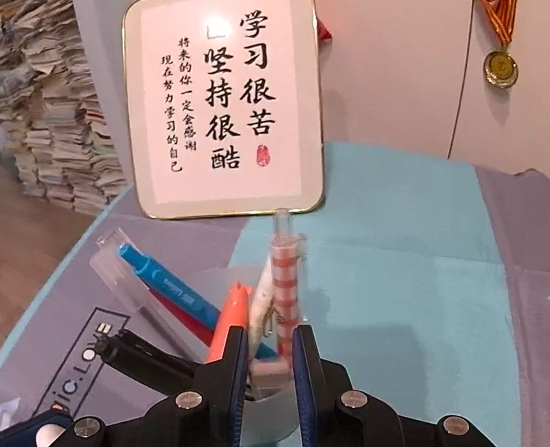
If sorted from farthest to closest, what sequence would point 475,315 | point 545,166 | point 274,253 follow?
point 545,166 → point 475,315 → point 274,253

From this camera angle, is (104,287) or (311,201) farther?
(311,201)

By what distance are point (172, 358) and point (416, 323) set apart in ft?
0.63

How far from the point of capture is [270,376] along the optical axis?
0.12 meters

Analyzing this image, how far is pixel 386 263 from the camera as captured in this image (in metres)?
0.28

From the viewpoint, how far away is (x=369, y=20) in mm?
464

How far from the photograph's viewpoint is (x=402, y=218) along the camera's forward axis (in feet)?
1.05

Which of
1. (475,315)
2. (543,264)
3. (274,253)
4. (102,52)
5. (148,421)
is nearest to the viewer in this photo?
(148,421)

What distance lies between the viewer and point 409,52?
47.6 cm

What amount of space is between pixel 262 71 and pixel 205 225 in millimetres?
160

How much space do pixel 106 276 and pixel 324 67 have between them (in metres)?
0.54

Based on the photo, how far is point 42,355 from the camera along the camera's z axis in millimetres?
222

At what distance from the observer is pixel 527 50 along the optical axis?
37.8 cm

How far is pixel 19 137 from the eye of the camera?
1114 millimetres

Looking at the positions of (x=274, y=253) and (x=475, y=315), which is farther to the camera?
(x=475, y=315)

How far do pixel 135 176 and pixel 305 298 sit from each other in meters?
0.21

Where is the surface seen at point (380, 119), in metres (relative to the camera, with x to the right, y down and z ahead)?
(0.192, -0.192, 0.578)

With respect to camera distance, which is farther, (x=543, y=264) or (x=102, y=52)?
(x=102, y=52)

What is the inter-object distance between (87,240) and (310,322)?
0.827ft

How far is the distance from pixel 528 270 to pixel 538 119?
14.55 inches

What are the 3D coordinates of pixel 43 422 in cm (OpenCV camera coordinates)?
(-10.0, 8.4, 10.0)

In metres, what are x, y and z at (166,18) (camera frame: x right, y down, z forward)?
(-0.106, -0.206, 0.279)

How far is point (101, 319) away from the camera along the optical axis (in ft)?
0.83
